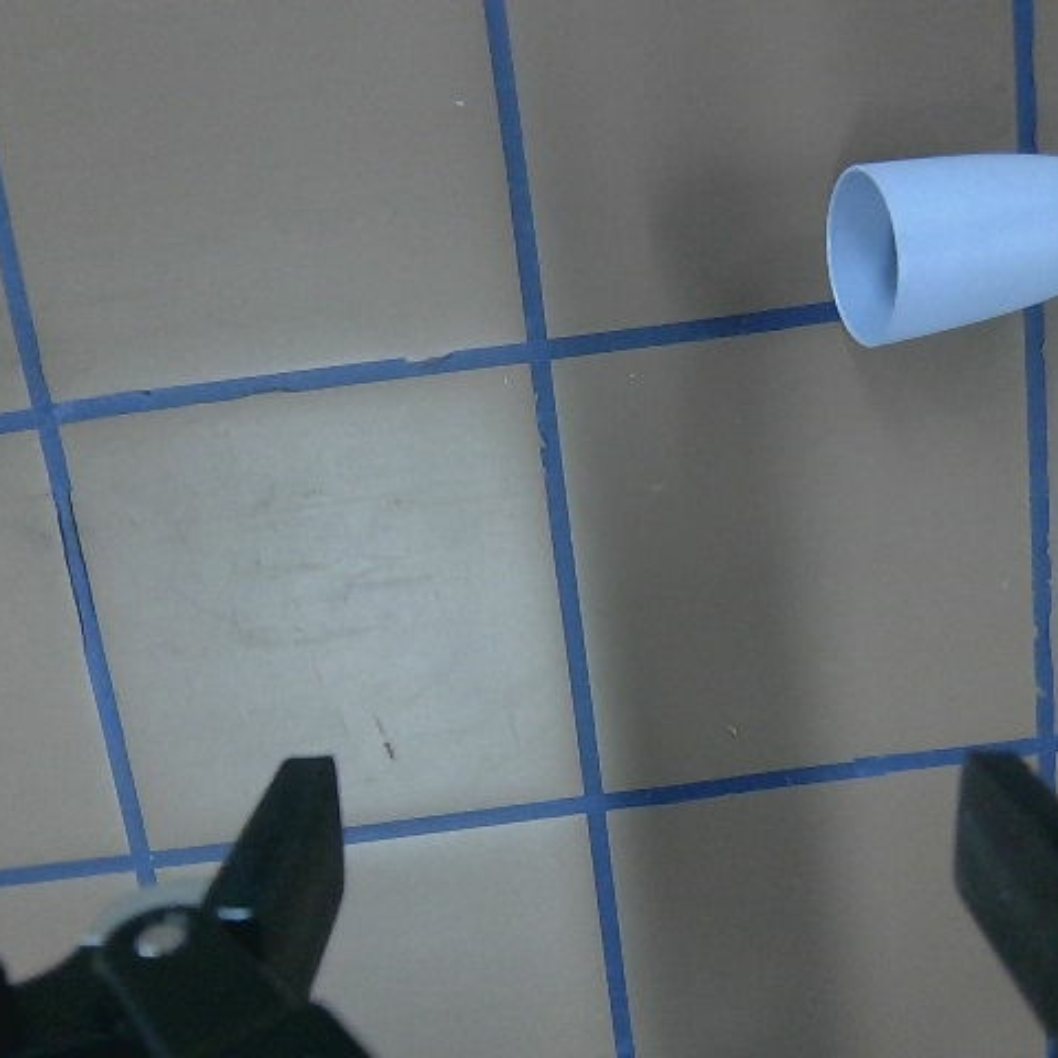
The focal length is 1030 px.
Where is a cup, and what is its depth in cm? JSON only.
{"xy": [940, 243], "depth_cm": 41.4}
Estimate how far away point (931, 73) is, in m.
0.47
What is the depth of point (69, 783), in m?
0.53
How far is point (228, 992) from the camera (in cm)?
8.9
